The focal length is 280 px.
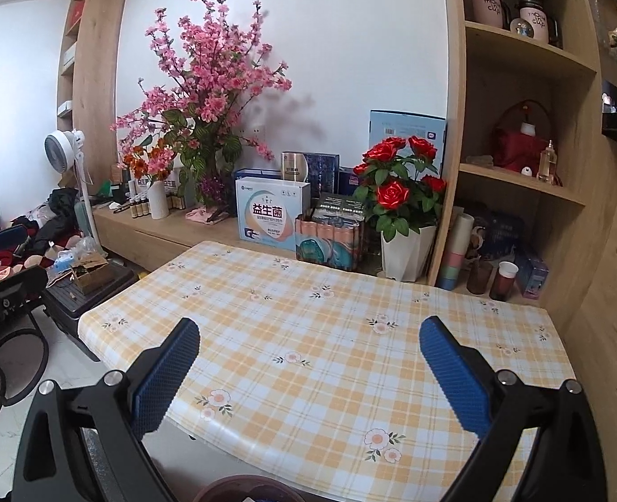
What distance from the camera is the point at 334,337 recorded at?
56.4 cm

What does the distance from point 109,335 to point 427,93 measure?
1.231 meters

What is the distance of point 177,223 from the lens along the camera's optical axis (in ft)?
4.064

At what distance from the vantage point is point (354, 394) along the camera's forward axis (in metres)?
0.430

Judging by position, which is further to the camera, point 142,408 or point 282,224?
point 282,224

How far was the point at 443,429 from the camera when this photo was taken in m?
0.345

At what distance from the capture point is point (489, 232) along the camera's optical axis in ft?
2.741

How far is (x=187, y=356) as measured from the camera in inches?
3.95

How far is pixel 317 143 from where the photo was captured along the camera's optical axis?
1.085 m

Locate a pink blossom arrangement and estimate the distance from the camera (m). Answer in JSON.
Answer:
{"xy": [207, 92], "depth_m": 0.929}

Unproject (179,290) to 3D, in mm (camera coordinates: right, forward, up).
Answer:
(-351, 688, -108)

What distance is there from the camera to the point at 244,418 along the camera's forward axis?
37.9cm

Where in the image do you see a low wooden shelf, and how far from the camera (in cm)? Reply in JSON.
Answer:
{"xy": [176, 230], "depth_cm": 116.0}

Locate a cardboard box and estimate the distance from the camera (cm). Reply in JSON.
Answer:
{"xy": [91, 271], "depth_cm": 93.4}

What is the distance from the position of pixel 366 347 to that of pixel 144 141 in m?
1.162

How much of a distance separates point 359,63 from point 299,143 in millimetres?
427

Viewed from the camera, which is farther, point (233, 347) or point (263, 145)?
point (263, 145)

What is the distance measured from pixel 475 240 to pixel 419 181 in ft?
1.009

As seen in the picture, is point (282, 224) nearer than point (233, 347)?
No

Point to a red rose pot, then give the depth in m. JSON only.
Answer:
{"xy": [400, 208], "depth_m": 0.689}

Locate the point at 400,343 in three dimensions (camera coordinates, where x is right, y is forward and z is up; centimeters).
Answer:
(19.5, 54.1, -19.7)

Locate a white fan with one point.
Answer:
[66, 148]
